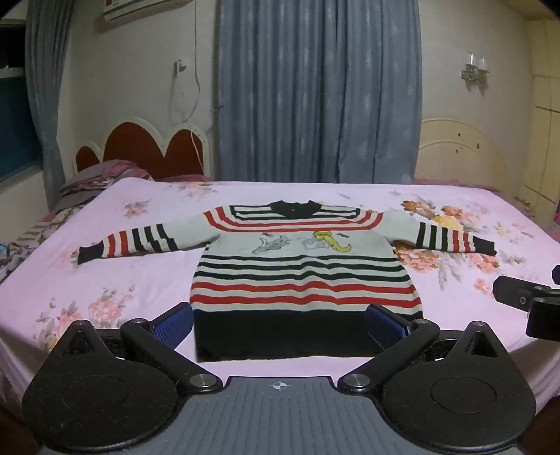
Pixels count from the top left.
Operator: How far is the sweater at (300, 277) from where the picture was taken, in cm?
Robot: 51.9 cm
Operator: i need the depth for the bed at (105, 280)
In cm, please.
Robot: 50.3 cm
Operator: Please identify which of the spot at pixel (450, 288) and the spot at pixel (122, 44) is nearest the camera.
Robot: the spot at pixel (450, 288)
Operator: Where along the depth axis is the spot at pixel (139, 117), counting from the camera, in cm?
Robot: 178.9 cm
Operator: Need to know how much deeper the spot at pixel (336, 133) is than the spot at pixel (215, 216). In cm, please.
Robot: 106.5 cm
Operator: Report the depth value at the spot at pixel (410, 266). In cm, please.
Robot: 55.2 cm
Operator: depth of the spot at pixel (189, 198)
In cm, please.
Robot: 88.3 cm
